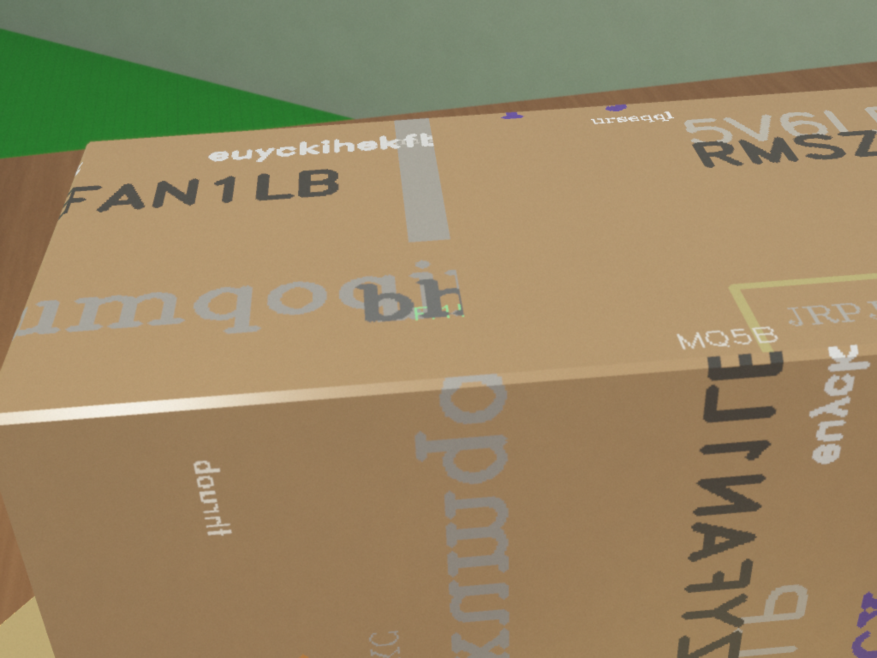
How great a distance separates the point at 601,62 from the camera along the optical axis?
2.17 metres

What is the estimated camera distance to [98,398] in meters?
0.12

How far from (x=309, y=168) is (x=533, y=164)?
29 mm

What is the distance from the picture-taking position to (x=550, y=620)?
136 millimetres

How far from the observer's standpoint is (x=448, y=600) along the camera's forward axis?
133 millimetres

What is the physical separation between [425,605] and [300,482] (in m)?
0.02

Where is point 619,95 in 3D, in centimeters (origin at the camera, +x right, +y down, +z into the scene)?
(8.1, -10.4, 53.1)

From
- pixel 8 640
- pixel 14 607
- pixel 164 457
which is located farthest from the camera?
pixel 14 607

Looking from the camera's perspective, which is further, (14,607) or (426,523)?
(14,607)

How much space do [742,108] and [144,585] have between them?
0.10 metres

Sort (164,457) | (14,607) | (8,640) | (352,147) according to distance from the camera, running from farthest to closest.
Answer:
(14,607) > (8,640) > (352,147) > (164,457)

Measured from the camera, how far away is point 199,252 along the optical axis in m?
0.14

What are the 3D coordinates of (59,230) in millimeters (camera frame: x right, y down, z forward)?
(-46, -12, 144)

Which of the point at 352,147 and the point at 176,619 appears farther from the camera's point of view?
the point at 352,147

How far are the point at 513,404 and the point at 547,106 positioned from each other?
1.383 ft

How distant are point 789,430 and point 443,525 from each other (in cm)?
3.7

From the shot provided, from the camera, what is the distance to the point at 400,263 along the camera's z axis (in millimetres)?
135

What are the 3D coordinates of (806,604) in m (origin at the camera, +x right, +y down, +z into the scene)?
(0.043, 0.032, 0.138)

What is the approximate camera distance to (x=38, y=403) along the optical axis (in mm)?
115

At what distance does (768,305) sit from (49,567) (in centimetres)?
8.1

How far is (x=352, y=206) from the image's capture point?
0.15 m

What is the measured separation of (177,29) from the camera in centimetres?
277.2
